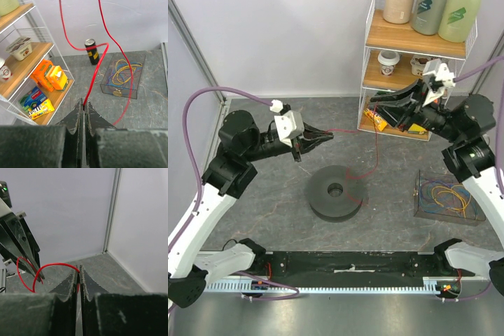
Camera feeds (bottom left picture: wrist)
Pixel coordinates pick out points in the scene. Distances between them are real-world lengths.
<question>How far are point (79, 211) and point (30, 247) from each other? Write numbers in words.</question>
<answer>sixty-two centimetres</answer>
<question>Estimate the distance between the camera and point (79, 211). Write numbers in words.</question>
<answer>eighty-four centimetres</answer>
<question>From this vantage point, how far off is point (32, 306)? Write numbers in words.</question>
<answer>three centimetres</answer>
